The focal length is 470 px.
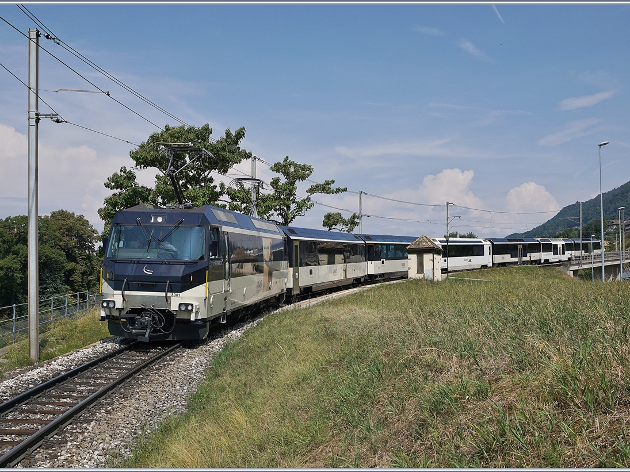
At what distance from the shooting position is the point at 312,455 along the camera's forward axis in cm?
504

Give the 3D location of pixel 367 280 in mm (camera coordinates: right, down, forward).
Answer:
(3666, 3099, 32612)

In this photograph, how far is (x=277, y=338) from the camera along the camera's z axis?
11.9m

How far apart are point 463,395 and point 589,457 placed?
4.61 ft

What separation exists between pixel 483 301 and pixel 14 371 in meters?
10.4

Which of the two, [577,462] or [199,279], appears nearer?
[577,462]

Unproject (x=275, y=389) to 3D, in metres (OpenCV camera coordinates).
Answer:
(-0.65, 2.55, 7.78)

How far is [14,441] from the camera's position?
6.37 m

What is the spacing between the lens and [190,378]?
970 cm

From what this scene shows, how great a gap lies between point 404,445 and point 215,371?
6352 millimetres

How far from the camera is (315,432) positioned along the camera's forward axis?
217 inches

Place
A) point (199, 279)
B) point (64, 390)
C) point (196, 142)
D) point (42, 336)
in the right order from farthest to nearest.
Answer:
point (196, 142), point (42, 336), point (199, 279), point (64, 390)

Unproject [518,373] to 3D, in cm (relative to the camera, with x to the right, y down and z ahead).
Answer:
(209, 142, 475)

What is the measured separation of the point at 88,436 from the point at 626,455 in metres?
6.40

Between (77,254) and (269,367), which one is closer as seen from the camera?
(269,367)

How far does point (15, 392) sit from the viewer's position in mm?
8468

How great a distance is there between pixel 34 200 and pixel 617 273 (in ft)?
198

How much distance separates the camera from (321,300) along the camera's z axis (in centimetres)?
2142

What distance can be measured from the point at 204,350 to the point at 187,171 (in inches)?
512

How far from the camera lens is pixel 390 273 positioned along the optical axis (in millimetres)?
34786

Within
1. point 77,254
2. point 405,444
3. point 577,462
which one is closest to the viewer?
point 577,462

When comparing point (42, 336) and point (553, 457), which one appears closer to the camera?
point (553, 457)

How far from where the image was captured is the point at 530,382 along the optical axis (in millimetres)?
4457
